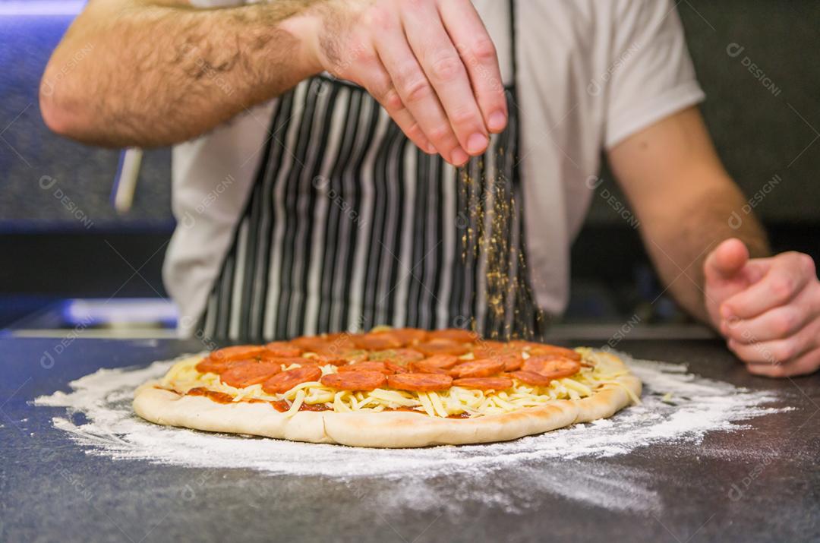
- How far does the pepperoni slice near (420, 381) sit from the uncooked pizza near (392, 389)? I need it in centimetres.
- They're about 2.2cm apart.
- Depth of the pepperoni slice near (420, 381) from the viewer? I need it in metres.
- That's 0.880m.
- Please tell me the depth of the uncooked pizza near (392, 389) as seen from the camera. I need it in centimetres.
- Approximately 88.8cm.
